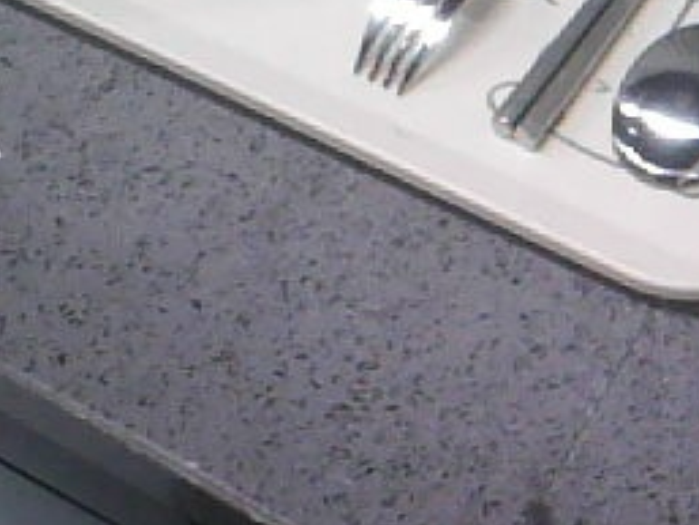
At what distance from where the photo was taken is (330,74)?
380mm

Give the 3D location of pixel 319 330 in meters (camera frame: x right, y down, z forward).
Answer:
(-0.007, 0.017, 0.340)

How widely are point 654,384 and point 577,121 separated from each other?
3.25 inches

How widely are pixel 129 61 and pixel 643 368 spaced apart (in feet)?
0.567

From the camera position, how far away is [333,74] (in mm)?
380

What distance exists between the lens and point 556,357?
1.076ft

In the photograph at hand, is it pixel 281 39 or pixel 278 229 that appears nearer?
pixel 278 229

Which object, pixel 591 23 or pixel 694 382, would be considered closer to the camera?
pixel 694 382

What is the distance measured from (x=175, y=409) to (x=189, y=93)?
0.098 m

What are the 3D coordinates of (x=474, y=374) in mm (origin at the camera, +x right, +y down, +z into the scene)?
(31, 28, 329)

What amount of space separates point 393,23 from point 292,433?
0.126 m

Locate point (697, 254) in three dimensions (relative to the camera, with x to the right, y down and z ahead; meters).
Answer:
(0.089, -0.002, 0.336)

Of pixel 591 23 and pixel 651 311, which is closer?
pixel 651 311

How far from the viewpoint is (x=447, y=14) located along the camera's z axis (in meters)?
0.381

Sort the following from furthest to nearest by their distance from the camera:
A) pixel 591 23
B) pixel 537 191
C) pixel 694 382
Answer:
pixel 591 23 → pixel 537 191 → pixel 694 382

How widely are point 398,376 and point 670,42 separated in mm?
120

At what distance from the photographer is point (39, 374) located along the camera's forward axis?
1.125 feet

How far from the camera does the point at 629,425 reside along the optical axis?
1.036 ft

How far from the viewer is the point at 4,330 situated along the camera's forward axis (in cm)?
35.1

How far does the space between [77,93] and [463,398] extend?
145 millimetres

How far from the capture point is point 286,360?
0.337 metres

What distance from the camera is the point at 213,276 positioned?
35.2 centimetres

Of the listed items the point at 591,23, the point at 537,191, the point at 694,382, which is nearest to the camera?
the point at 694,382
